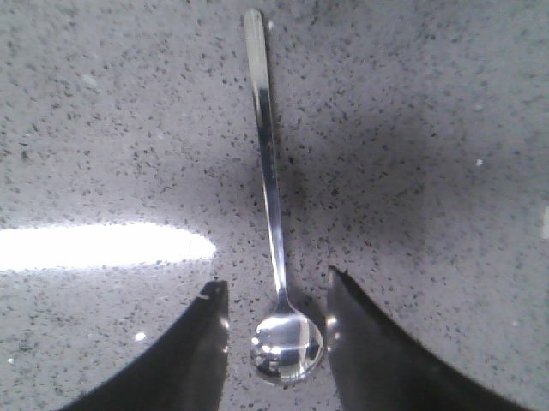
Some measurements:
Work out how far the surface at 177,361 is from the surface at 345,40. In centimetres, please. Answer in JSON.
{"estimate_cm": 16.9}

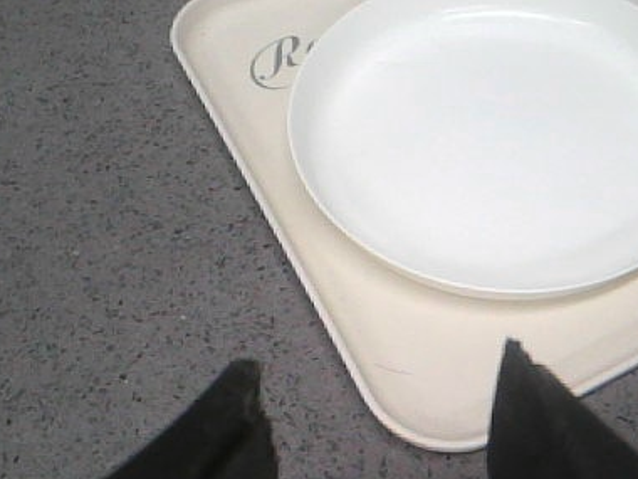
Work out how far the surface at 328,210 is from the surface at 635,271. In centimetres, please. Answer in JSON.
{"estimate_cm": 11.9}

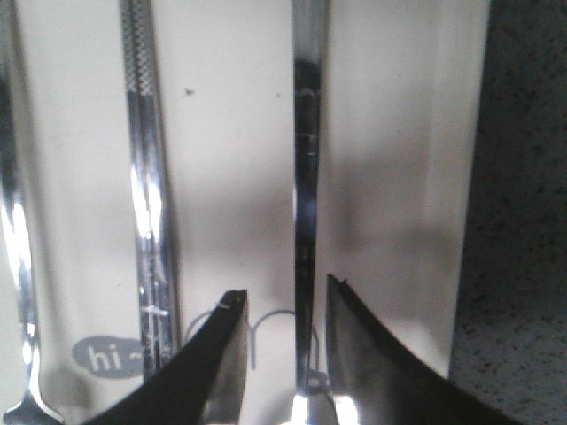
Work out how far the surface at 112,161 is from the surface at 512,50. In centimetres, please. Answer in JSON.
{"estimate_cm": 12.2}

